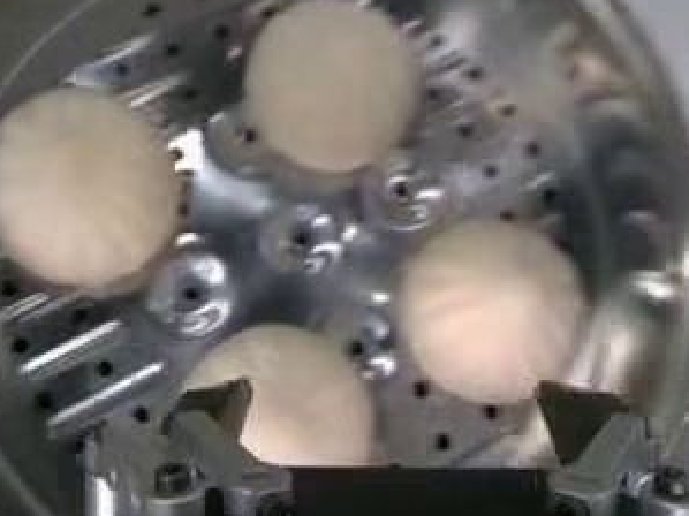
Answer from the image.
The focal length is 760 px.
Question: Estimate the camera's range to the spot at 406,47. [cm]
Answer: 31.2 centimetres

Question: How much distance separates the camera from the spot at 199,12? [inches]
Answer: 13.5 inches

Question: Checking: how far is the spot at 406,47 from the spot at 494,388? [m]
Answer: 0.143 metres

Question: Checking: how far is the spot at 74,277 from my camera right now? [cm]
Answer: 28.5 centimetres

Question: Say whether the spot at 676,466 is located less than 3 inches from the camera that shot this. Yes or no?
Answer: no

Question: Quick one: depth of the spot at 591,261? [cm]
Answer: 33.5 centimetres

